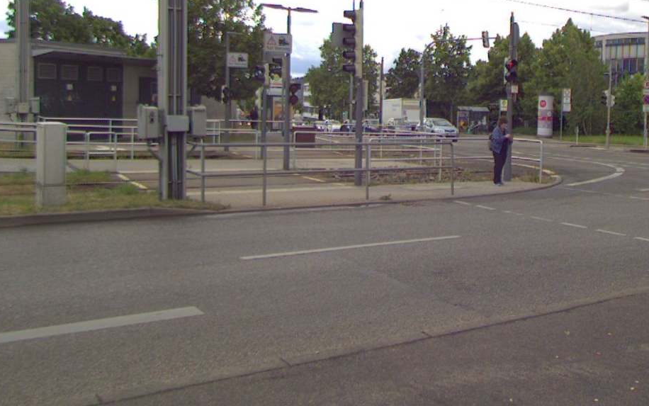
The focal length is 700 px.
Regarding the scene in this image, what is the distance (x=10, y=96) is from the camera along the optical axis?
22.9m

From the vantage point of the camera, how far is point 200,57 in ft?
101

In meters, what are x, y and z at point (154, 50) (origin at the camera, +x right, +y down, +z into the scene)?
(-2.70, -2.35, 11.29)

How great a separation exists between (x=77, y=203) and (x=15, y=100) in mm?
14415

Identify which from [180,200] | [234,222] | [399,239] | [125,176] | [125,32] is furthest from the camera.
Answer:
[125,32]

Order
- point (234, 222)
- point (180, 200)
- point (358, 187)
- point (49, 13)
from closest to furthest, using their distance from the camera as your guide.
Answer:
point (234, 222) < point (180, 200) < point (358, 187) < point (49, 13)

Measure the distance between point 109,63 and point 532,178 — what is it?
22.2m

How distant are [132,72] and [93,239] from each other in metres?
26.7

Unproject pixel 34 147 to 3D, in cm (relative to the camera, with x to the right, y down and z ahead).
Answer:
(-421, -81, 1066)

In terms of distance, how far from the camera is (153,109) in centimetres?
1125

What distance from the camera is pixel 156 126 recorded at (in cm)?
1151

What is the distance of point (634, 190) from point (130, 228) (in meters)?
10.2

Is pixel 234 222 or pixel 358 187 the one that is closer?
pixel 234 222

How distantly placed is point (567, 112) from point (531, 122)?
1518cm

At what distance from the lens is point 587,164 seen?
69.9 ft

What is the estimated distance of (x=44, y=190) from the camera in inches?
417

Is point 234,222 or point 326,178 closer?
point 234,222

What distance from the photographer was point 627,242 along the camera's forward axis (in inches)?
325

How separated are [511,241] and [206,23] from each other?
25181 mm

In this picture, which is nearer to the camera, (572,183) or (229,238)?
(229,238)

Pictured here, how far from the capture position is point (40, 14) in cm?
4931

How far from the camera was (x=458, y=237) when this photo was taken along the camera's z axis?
339 inches

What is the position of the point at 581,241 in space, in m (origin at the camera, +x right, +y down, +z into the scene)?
(3.12, 0.45, 8.30)
